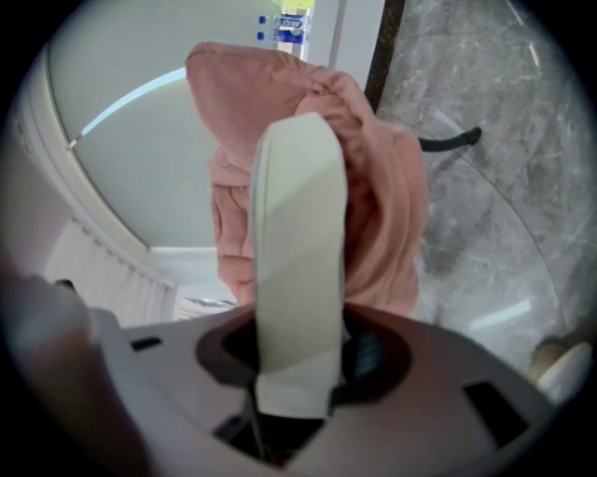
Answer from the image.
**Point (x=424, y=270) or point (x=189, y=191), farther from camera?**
point (x=189, y=191)

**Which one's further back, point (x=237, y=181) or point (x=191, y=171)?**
point (x=191, y=171)

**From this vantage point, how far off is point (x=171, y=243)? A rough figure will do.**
approximately 1.51 m

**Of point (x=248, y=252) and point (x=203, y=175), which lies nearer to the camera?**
point (x=248, y=252)

